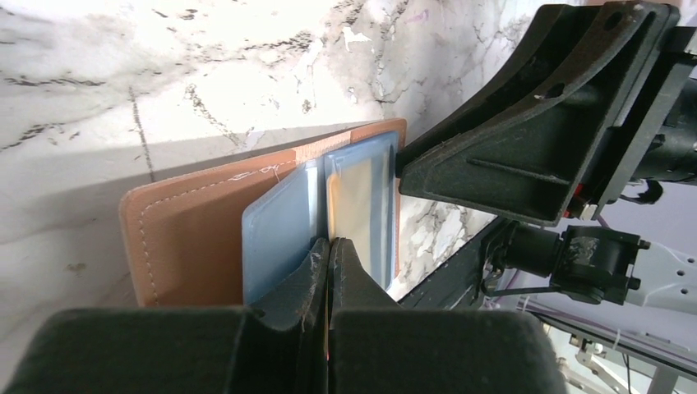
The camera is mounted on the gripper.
Measured from the camera, the closer of pixel <375, 16> and pixel <550, 245> is pixel <375, 16>.
Taking depth into account, pixel <46, 67> and pixel <145, 167> are 3.2 cm apart.
The range from the camera to pixel <403, 187> is 17.7 cm.
Looking at pixel <173, 222> and pixel <256, 112>, the one further back is pixel <256, 112>.
The z-distance from the camera to pixel <46, 67> is 8.0 cm.
From the viewpoint of this photo, pixel <145, 167> is 10.2 cm away.
